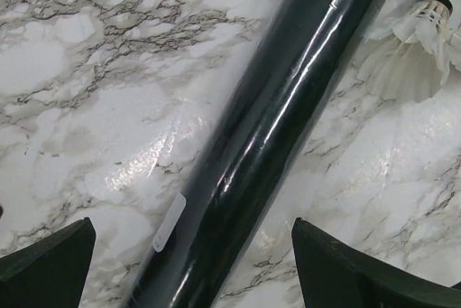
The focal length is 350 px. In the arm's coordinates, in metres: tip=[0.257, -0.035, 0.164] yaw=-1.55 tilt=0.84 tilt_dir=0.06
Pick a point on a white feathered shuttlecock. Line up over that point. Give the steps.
White feathered shuttlecock: at (401, 60)
Where the gripper would land: (202, 208)
Gap right in the image: about 0.152 m
Gap up in the image: about 0.112 m
Image right, in the arm's axes = (cos(yaw), sin(yaw)) = (cos(-1.55), sin(-1.55)) = (0.021, -1.000)
Image up, in the arm's axes = (-sin(yaw), cos(yaw)) = (1.000, 0.021)
Move = gap right * image right + gap up * image up = 0.152 * (0.021, -1.000) + 0.112 * (1.000, 0.021) = (0.115, -0.150) m
Target = tip + move = (0.257, -0.035) + (0.115, -0.150) = (0.372, -0.185) m
Distance to move = sqrt(0.115^2 + (-0.150)^2) = 0.189 m
Lined up to begin with (within 0.02 m)? 0.189 >= 0.02, so no
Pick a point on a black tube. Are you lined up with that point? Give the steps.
Black tube: at (288, 84)
Where the gripper would land: (202, 208)
Gap right in the image: about 0.056 m
Gap up in the image: about 0.082 m
Image right, in the arm's axes = (cos(yaw), sin(yaw)) = (cos(-1.55), sin(-1.55)) = (0.021, -1.000)
Image up, in the arm's axes = (-sin(yaw), cos(yaw)) = (1.000, 0.021)
Move = gap right * image right + gap up * image up = 0.056 * (0.021, -1.000) + 0.082 * (1.000, 0.021) = (0.083, -0.054) m
Target = tip + move = (0.257, -0.035) + (0.083, -0.054) = (0.340, -0.089) m
Distance to move = sqrt(0.083^2 + (-0.054)^2) = 0.099 m
Lined up (within 0.02 m)? 0.099 >= 0.02, so no
